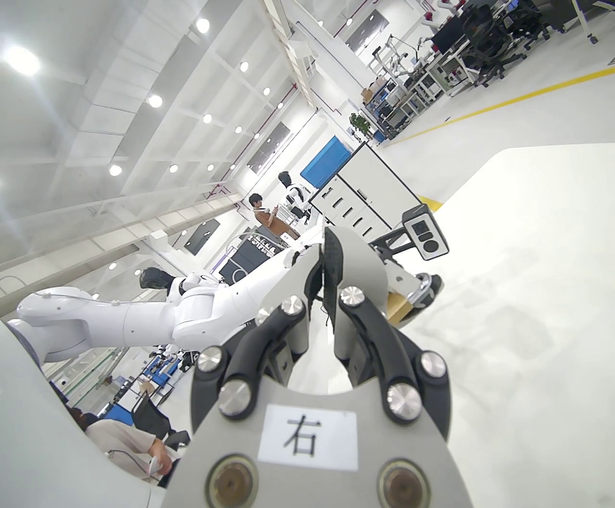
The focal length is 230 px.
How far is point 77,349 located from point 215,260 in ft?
22.48

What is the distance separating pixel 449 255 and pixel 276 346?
1.398 ft

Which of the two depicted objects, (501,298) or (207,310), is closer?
(501,298)

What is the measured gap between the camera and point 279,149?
6775mm

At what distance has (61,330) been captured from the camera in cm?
40.6

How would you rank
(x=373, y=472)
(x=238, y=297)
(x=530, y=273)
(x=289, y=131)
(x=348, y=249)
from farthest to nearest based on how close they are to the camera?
(x=289, y=131) → (x=238, y=297) → (x=530, y=273) → (x=348, y=249) → (x=373, y=472)

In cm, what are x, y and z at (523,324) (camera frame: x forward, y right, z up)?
(23.9, 24.3, -9.5)

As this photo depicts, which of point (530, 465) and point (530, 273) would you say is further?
point (530, 273)

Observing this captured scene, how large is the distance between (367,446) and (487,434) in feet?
0.82

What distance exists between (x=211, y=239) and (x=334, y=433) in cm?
762.6

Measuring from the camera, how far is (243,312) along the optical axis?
45.0cm

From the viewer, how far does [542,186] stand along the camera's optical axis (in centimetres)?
33.5

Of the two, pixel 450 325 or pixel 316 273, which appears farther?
pixel 450 325

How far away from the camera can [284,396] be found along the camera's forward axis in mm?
70

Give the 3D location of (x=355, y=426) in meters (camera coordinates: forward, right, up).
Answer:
(0.060, 0.014, -0.051)

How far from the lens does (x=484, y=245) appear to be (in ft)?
1.19

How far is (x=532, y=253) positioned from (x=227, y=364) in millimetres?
382

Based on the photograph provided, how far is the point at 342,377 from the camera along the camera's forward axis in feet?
1.43

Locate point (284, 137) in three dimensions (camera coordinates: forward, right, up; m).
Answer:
(6.639, -0.646, 3.004)

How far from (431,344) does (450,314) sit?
52 millimetres

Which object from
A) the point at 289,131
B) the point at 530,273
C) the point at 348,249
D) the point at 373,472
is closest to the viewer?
the point at 373,472

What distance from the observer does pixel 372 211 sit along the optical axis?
222.5cm

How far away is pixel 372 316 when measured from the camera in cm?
9.0
